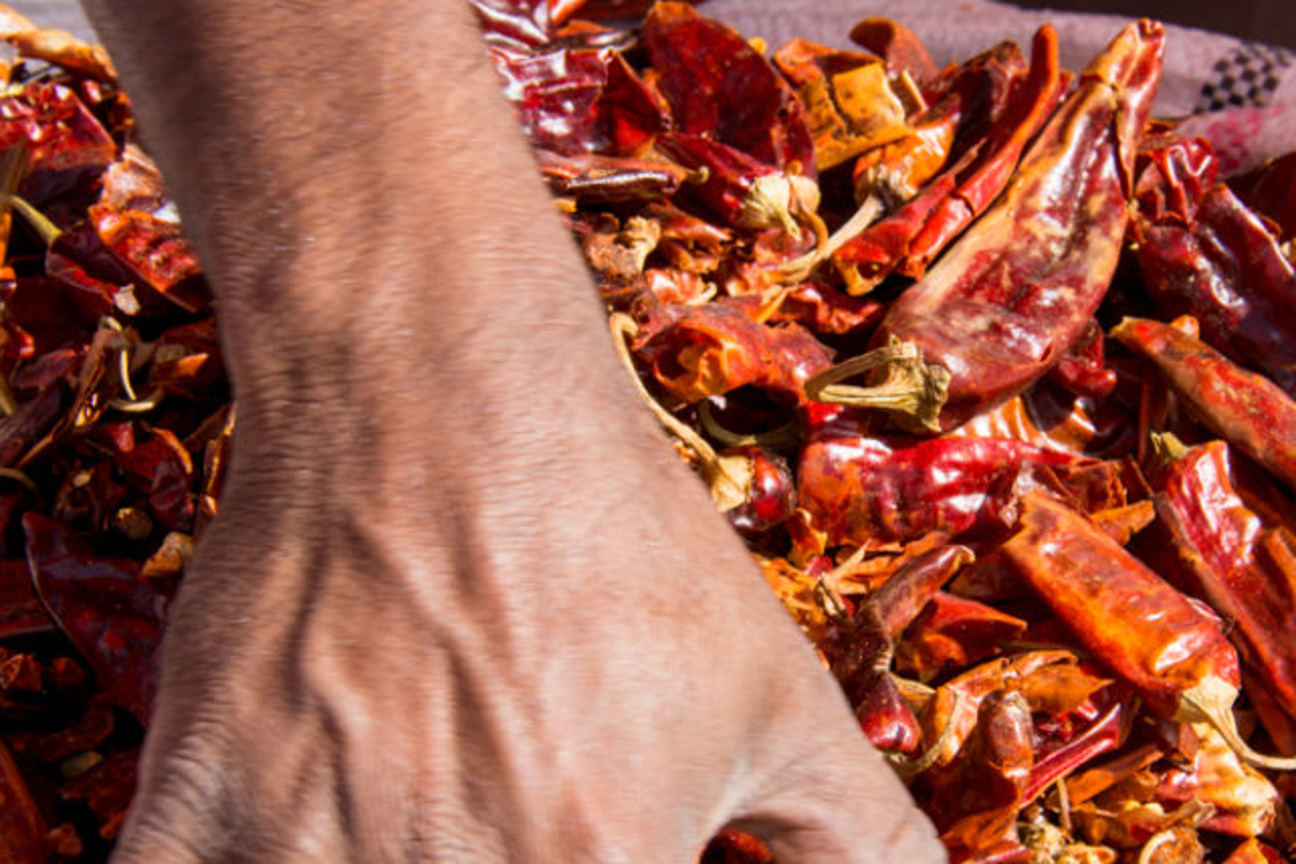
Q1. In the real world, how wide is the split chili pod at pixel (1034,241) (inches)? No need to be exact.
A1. To grasp the split chili pod at pixel (1034,241), the gripper must open about 1 inch.

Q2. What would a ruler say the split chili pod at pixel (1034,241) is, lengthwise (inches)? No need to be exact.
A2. Tip to tip, the split chili pod at pixel (1034,241) measures about 3 inches.

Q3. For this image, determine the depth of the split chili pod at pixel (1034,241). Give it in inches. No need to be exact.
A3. Judging by eye, the split chili pod at pixel (1034,241) is 15 inches from the camera.

